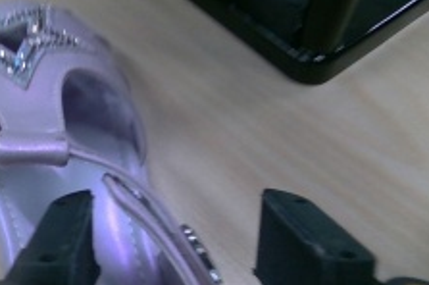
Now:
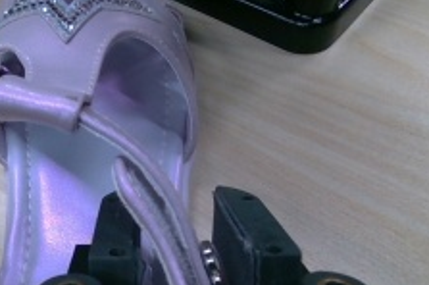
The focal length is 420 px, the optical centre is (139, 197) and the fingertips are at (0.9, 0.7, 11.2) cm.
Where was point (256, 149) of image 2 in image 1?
[238, 157]
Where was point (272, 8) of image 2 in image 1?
[283, 37]
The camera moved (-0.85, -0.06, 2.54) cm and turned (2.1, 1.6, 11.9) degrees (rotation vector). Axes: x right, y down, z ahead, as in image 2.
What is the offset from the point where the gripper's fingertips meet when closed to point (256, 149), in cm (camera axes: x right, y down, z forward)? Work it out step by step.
In image 1: (238, 157)
Lens distortion: small
Without the rotation = (238, 157) rotated by (-2.1, -1.6, -11.9) degrees = (217, 154)
Shift in x = 217 - 256 = -39 px
Pixels from centre = 217 - 139 = 78 px
Depth = (focal length * move right - pixels from centre * move ahead) / shift = (420 * (-0.85) - 78 * 2.54) / (-39) = (-357 - 198.12) / (-39) = -555.12 / (-39) = 14.2 cm
Right of the camera = (x - centre x) * depth / focal length = (256 - 139) * 14.2 / 420 = 4.0 cm
Down from the camera = (y - centre y) * depth / focal length = (149 - 197) * 14.2 / 420 = -1.6 cm
From the fingertips = (right, down, depth) - fingertips = (4.0, -1.6, 14.2) - (0.9, 0.7, 11.2) = (3.1, -2.3, 3.0) cm
Between the fingers? no
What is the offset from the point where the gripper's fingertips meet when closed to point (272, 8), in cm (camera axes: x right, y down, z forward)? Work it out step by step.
In image 1: (283, 37)
Lens distortion: small
Without the rotation = (283, 37) rotated by (-2.1, -1.6, -11.9) degrees = (235, 31)
Shift in x = 235 - 272 = -37 px
Pixels from centre = 235 - 139 = 96 px
Depth = (focal length * move right - pixels from centre * move ahead) / shift = (420 * (-0.85) - 96 * 2.54) / (-37) = (-357 - 243.84) / (-37) = -600.84 / (-37) = 16.2 cm
Right of the camera = (x - centre x) * depth / focal length = (272 - 139) * 16.2 / 420 = 5.1 cm
Down from the camera = (y - centre y) * depth / focal length = (8 - 197) * 16.2 / 420 = -7.3 cm
From the fingertips = (right, down, depth) - fingertips = (5.1, -7.3, 16.2) - (0.9, 0.7, 11.2) = (4.2, -8.0, 5.0) cm
Between the fingers? no
